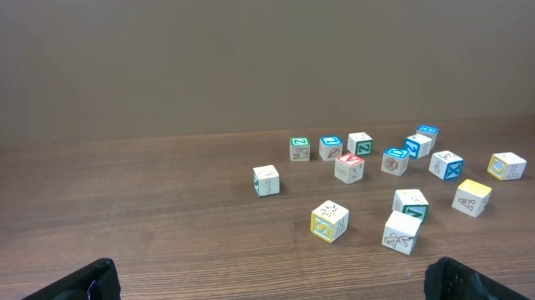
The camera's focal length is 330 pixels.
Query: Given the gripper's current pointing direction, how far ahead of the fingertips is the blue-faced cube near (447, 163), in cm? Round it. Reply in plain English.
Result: The along-axis distance from the fingertips to the blue-faced cube near (447, 163) works out to 33 cm.
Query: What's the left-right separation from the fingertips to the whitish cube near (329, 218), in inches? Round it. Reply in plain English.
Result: Compared with the fingertips, the whitish cube near (329, 218) sits off to the side by 2 in to the right.
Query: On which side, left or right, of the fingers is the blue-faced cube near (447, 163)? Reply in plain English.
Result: The side of the gripper that the blue-faced cube near (447, 163) is on is the right.
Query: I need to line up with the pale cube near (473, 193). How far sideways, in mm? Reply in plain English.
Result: Seen from the wrist camera, the pale cube near (473, 193) is offset from the fingertips by 229 mm to the right.
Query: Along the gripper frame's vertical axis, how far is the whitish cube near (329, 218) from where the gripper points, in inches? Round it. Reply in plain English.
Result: The up/down offset of the whitish cube near (329, 218) from the tool axis, in gripper coordinates, is 5 in down.
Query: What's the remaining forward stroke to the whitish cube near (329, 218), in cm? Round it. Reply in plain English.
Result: The remaining forward travel before the fingers are even with the whitish cube near (329, 218) is 21 cm.
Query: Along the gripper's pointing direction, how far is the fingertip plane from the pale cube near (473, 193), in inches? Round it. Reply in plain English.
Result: Along the gripper's pointing direction, the pale cube near (473, 193) lies ahead of the fingertips by 10 in.
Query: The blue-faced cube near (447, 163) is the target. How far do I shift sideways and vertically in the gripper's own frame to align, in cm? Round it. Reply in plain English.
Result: To center the blue-faced cube near (447, 163) on the tool axis, the gripper moves 23 cm to the right and 13 cm down.
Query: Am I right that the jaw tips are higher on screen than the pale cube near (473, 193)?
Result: No.
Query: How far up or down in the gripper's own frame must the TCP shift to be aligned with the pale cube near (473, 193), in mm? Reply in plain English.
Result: The up/down offset of the pale cube near (473, 193) from the tool axis, in the end effector's frame, is 129 mm down.
